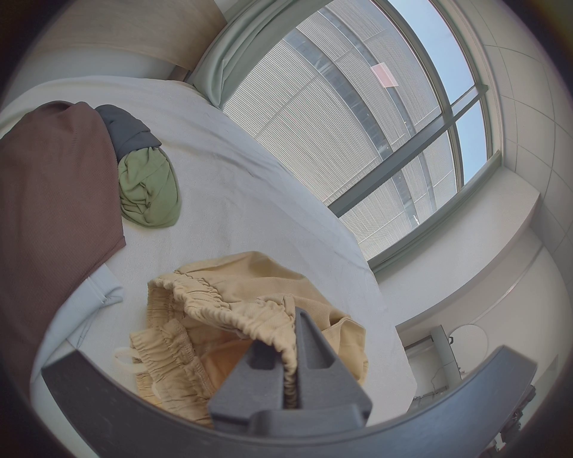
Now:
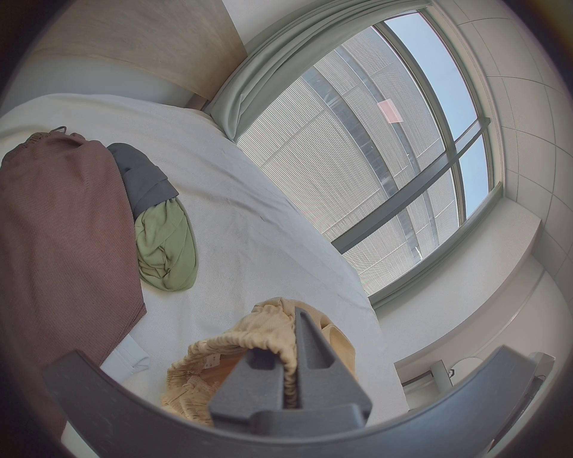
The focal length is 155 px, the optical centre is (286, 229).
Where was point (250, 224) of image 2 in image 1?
[238, 177]
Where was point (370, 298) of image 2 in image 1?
[369, 262]
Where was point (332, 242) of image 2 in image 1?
[328, 206]
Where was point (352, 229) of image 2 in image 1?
[348, 192]
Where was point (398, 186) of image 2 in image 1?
[394, 150]
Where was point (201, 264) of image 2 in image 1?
[185, 205]
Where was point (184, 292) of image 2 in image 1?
[166, 229]
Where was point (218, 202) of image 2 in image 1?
[203, 156]
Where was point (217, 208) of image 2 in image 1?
[202, 161]
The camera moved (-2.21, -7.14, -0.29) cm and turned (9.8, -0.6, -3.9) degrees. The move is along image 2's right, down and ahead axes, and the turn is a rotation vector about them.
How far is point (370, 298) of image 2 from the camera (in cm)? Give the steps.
Match in image 1: (369, 262)
Lens distortion: too large to triangulate
Estimated depth ≈ 170.8 cm
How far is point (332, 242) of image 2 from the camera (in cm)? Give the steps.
Match in image 1: (328, 206)
Lens distortion: small
With the camera's turn undone = (328, 206) rotated by (-9.8, 0.6, 3.9) degrees = (330, 236)
Parallax in y = 236 − 242 = -6 px, too small to triangulate
Estimated depth ≈ 154.1 cm
